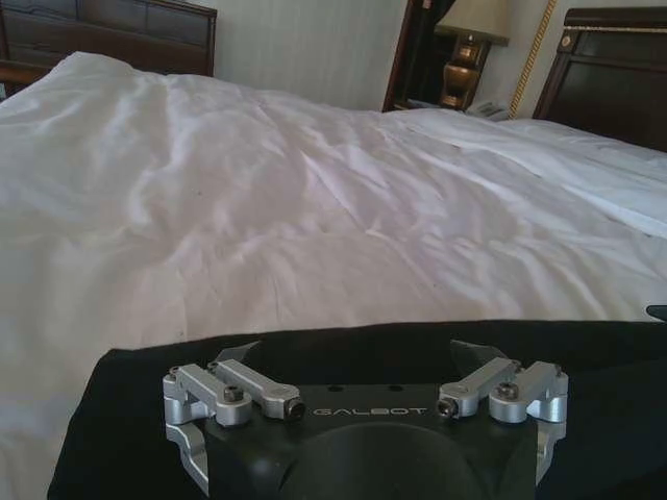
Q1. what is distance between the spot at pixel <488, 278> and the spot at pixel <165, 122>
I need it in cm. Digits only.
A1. 61.0

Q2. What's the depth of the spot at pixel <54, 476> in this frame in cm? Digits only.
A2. 17.4

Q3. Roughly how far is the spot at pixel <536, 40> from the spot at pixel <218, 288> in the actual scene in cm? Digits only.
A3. 255.1

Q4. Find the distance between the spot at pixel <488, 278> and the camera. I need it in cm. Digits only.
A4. 44.0

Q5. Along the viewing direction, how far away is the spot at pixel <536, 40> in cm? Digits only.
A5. 223.0

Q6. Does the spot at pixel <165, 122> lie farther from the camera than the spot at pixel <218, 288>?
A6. Yes.

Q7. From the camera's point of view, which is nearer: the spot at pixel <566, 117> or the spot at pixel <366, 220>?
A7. spot at pixel <366, 220>

